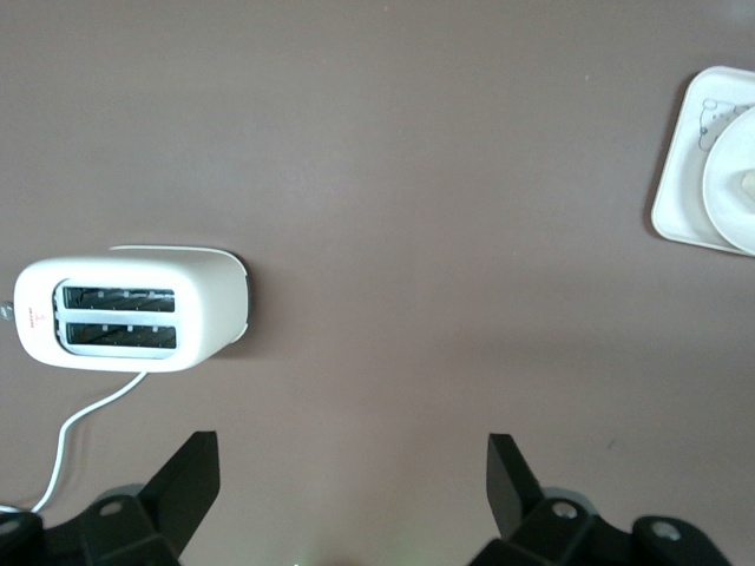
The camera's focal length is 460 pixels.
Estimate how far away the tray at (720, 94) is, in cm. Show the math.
Physical size ≈ 22.4 cm
Edge pixels: (699, 245), (706, 69)
Size in pixels = sqrt((706 - 699)^2 + (245 - 69)^2) = 176 px
Distance from the camera = focal length * physical size / size in pixels = 460 * 22.4 / 176 = 58.5 cm
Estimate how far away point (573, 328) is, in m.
0.643
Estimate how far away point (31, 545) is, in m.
0.095
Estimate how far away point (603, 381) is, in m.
0.652
